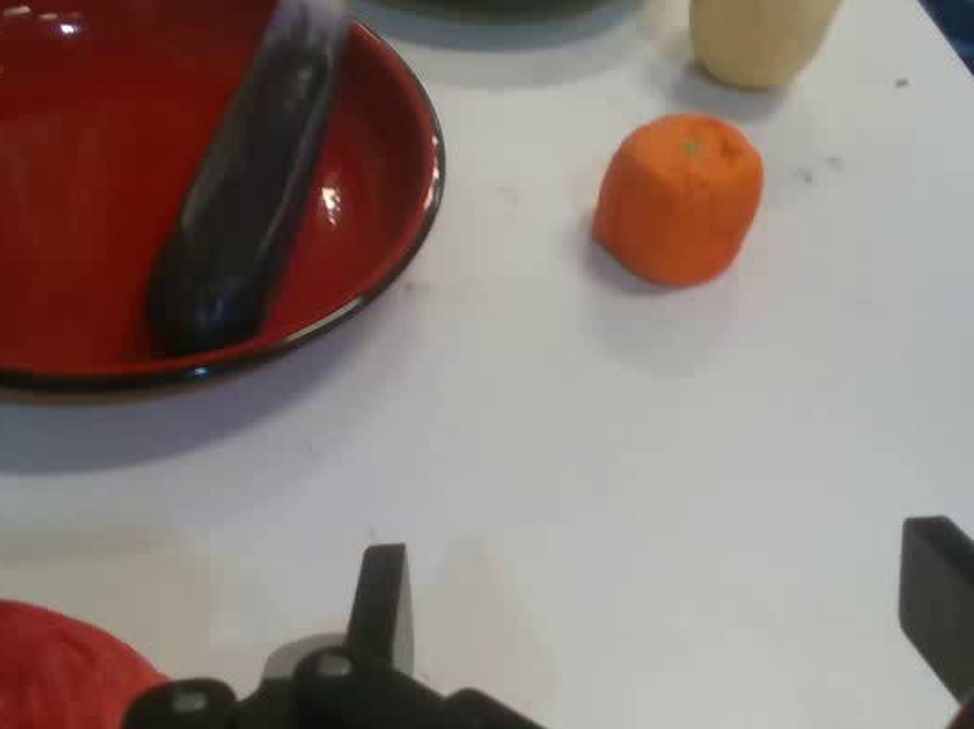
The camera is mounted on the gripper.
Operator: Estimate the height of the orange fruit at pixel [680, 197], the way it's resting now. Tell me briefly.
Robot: It's 4.9 cm tall.
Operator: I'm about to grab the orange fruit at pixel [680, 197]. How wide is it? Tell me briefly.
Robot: I'd estimate 6.1 cm.
